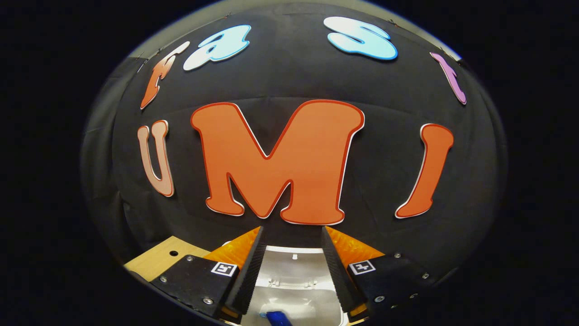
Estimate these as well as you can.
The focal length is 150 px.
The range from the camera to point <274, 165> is 25.6 cm.
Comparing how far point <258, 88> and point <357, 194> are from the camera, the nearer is point <258, 88>.
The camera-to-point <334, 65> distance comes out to 20.3 cm.
